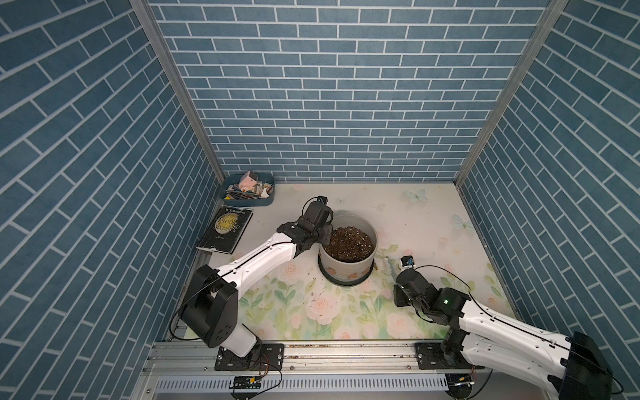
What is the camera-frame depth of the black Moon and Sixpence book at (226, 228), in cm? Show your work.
Physical size ~ 21.9 cm
Opposite edges: (213, 250), (239, 206)
Size in the image = sqrt((239 - 213)**2 + (250 - 206)**2) = 51 px
Focal length ~ 250 px
Distance = focal length * physical size / size in the image = 250 * 21.9 / 51 = 107.4 cm
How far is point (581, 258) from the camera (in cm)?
65.6
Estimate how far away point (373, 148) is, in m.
1.11
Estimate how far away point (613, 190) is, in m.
0.58
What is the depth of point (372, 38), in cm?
78.1
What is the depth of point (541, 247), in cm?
77.6
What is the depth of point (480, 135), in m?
1.06
